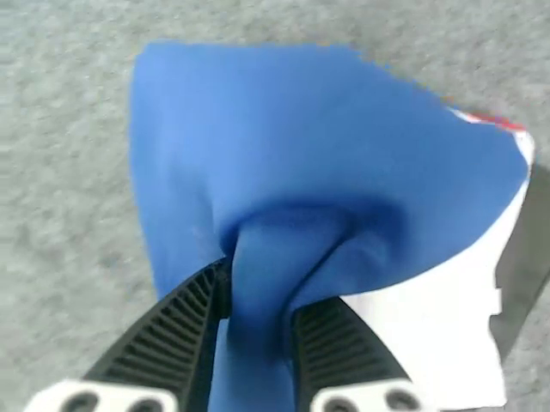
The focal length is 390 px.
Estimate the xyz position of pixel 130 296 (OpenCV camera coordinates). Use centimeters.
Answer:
(-10.5, 6.2, 26.5)

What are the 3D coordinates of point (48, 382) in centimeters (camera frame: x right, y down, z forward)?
(-15.4, 11.5, 25.3)

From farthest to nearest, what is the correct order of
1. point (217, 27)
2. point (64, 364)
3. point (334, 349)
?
1. point (217, 27)
2. point (64, 364)
3. point (334, 349)

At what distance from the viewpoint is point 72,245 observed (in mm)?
267

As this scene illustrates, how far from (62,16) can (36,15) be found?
1.9 cm

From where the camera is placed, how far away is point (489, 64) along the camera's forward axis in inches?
12.26

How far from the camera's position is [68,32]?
28.9 centimetres

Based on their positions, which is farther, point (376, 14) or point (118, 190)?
point (376, 14)

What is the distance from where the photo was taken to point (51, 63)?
0.284 meters

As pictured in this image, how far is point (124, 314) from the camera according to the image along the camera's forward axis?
263mm

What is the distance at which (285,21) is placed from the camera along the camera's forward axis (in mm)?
304

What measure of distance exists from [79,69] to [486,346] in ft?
1.050

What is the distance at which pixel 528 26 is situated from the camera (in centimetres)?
31.9

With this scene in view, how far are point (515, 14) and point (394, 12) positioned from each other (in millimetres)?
104

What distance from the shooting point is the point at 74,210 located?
27.0cm

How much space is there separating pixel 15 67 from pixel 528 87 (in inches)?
15.43

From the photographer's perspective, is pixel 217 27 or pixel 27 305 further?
pixel 217 27

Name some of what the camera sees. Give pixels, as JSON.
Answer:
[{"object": "white shirt", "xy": [446, 343]}, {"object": "blue shirt", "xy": [284, 154]}]
